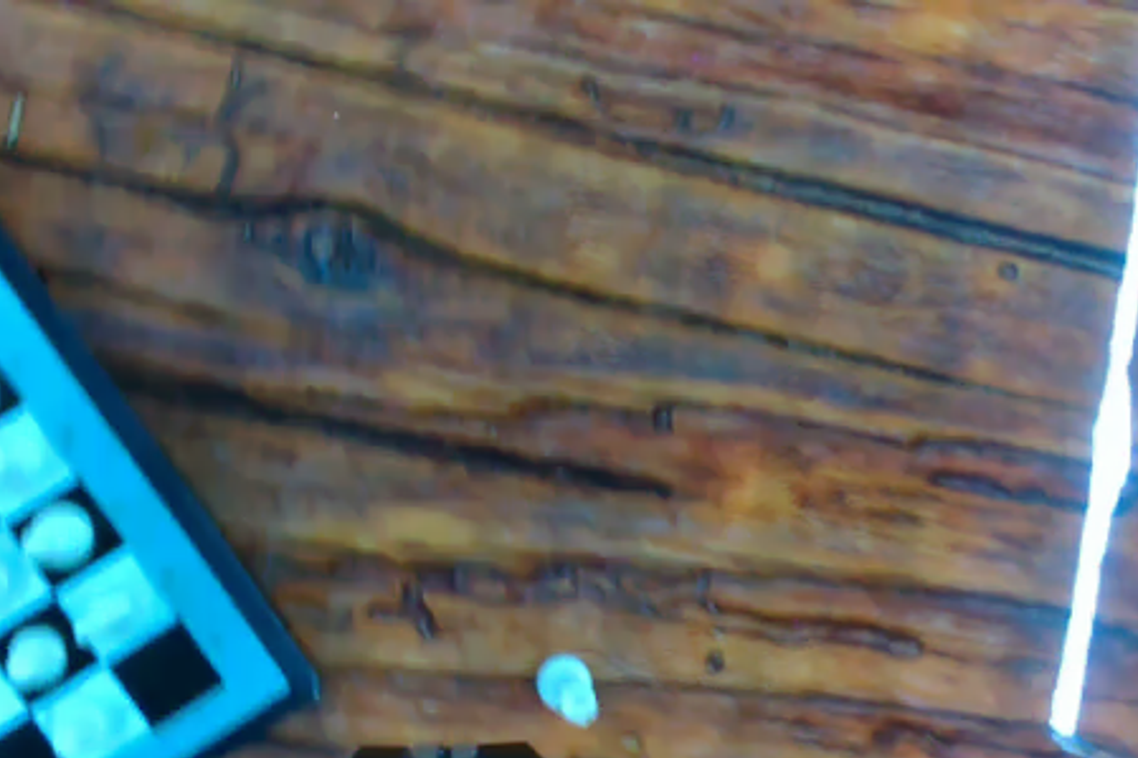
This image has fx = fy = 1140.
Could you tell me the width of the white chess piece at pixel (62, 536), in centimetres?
1.6

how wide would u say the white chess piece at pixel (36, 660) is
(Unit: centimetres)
1.7

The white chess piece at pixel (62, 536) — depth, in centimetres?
29.5

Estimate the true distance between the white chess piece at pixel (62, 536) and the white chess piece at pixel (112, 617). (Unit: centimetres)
2.5

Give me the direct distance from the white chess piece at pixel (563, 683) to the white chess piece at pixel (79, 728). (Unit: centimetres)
13.0

